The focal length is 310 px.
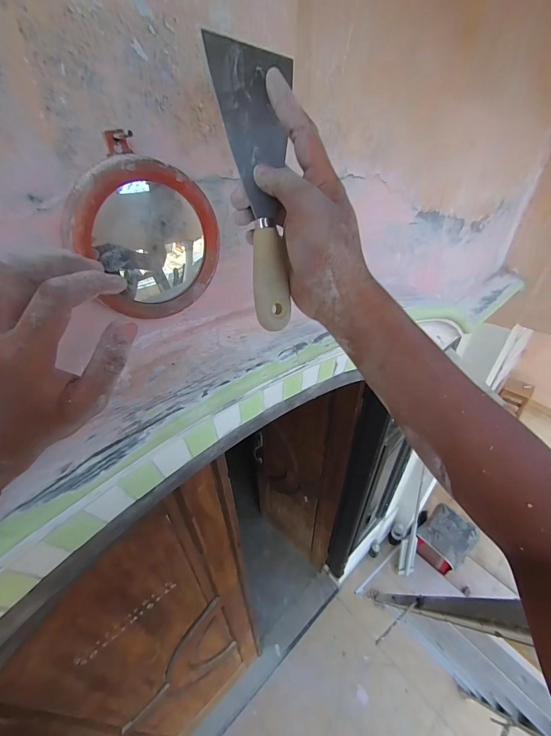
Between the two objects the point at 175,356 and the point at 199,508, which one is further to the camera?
the point at 199,508

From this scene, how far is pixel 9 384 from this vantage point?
186 mm

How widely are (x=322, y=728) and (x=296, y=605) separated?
23.69 inches

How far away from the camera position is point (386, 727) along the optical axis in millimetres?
1840

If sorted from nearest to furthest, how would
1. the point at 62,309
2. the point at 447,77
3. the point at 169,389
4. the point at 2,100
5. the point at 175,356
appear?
1. the point at 62,309
2. the point at 2,100
3. the point at 169,389
4. the point at 175,356
5. the point at 447,77

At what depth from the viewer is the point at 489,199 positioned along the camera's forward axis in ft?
2.84

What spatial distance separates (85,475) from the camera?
27.1cm

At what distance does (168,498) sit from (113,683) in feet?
2.21

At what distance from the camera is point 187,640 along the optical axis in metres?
1.11

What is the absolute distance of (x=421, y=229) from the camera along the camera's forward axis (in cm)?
67.6

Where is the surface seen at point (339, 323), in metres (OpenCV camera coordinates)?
(0.048, -0.033, 0.234)

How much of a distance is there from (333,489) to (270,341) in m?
1.55

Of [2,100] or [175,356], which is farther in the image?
[175,356]

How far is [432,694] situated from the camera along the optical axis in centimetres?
187.2

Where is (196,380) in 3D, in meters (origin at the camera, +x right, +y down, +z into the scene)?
(-0.084, 0.013, 0.332)

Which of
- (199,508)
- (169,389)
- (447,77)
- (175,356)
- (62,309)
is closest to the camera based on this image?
(62,309)

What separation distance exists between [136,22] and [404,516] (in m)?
2.92

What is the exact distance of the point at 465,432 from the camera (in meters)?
0.23

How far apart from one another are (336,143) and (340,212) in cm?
27.7

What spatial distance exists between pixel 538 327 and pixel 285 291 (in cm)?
145.6

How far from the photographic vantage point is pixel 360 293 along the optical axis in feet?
0.71

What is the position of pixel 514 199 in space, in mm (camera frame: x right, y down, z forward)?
(763, -536, 997)

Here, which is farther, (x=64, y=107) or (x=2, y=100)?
(x=64, y=107)
